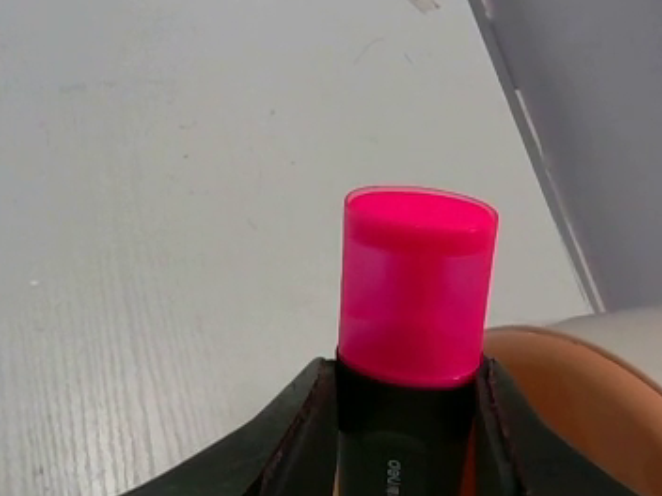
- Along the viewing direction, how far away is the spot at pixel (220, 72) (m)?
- 0.479 m
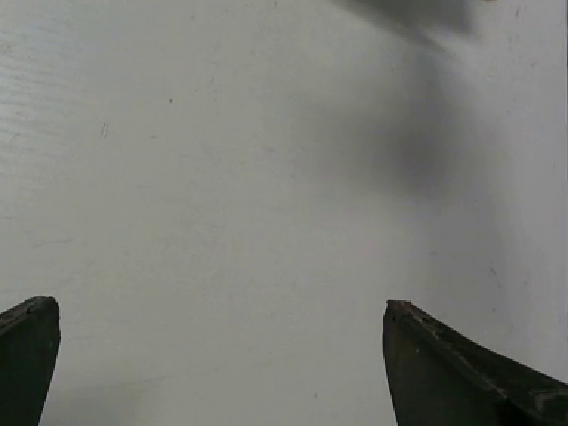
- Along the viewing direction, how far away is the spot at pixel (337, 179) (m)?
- 0.368 m
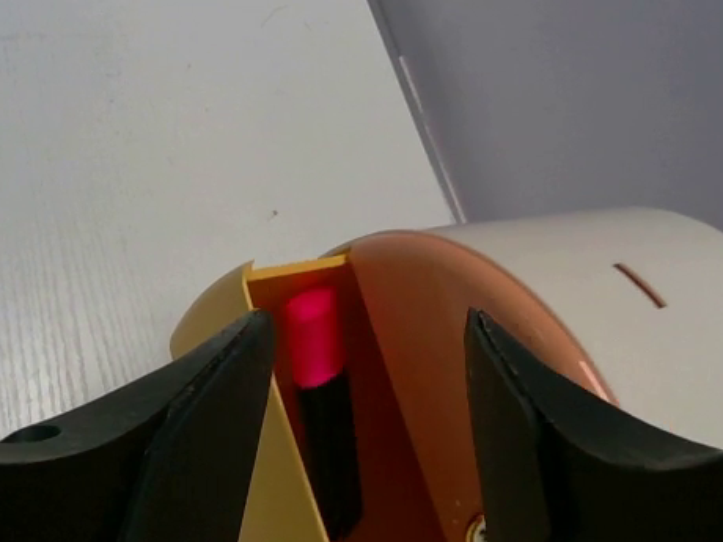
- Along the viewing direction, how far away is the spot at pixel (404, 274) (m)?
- 0.211 m
